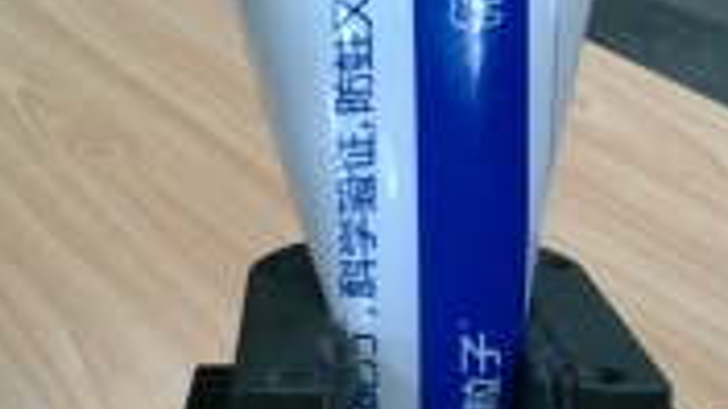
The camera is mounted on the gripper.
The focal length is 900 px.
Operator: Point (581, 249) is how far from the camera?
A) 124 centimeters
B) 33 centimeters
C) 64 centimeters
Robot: B
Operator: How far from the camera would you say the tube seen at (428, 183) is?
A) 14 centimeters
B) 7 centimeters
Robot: B
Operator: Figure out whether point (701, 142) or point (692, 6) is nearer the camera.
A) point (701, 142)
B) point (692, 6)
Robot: A
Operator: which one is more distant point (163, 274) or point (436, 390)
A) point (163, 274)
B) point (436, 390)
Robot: A
